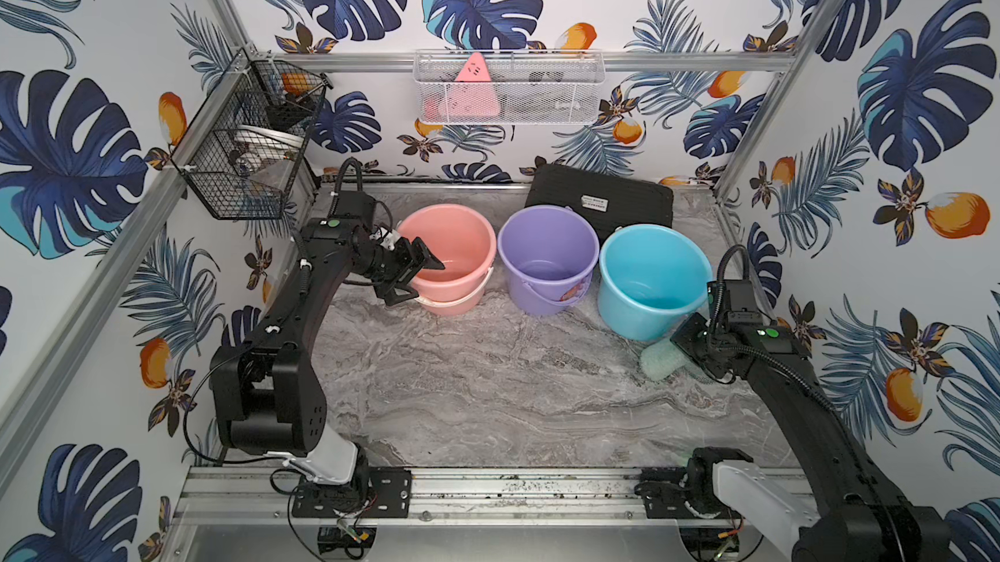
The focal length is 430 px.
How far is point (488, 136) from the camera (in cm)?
114.3
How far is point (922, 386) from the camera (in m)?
0.668
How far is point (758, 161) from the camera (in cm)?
111.8
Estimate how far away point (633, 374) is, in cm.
90.0
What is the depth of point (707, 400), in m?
0.867
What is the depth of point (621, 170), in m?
1.242
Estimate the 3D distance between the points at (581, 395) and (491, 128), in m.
0.678
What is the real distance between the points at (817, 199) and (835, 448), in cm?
63.1
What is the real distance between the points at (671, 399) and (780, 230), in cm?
49.2
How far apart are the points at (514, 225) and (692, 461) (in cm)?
52.8
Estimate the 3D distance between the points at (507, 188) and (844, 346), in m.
0.859
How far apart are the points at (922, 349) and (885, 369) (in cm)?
8.4
